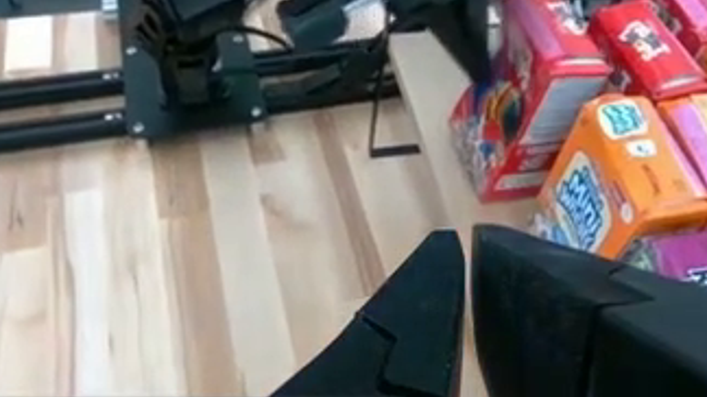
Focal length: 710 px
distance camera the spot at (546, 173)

44.7 cm.

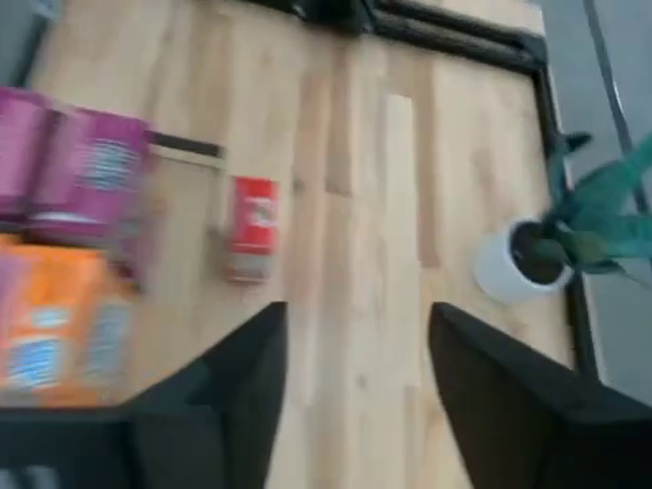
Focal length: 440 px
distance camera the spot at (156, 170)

52.7 cm.

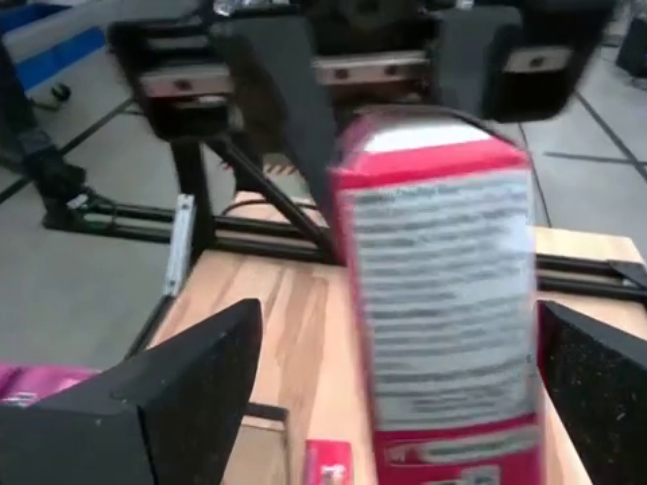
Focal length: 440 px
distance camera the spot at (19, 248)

200.0 cm.

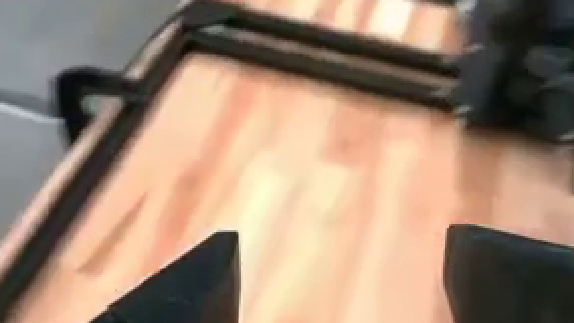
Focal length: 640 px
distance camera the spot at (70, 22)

214.9 cm.

